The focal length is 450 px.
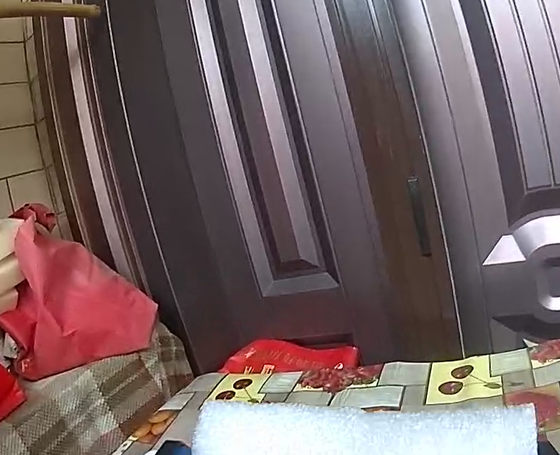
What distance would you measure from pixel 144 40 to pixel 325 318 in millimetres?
861

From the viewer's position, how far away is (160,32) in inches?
44.51

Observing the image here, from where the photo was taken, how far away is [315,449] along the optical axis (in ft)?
0.329

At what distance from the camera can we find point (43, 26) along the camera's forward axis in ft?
3.382

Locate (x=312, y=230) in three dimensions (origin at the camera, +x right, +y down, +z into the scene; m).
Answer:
(0.074, 0.008, 1.045)

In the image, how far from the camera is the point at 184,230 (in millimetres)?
1116

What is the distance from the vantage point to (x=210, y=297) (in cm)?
115.3

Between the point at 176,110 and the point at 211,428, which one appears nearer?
the point at 211,428

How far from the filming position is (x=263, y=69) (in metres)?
1.019

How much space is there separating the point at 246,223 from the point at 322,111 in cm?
33.4

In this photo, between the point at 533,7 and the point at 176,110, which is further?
the point at 176,110

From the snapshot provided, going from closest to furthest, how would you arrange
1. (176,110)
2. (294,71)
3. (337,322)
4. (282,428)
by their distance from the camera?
(282,428), (294,71), (337,322), (176,110)

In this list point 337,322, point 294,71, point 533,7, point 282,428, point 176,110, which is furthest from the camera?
point 176,110

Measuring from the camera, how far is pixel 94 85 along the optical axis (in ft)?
3.359

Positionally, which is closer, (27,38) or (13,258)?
(13,258)

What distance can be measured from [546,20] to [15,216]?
1.221 meters

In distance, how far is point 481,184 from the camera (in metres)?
0.860

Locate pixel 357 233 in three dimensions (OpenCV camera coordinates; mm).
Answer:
(167, 13, 983)

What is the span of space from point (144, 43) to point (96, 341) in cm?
74.1

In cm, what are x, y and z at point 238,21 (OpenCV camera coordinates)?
(-11.5, -50.2, 102.3)

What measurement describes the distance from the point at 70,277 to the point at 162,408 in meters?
0.321

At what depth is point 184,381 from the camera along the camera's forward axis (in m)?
0.990

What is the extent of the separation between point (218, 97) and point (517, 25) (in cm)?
69.5
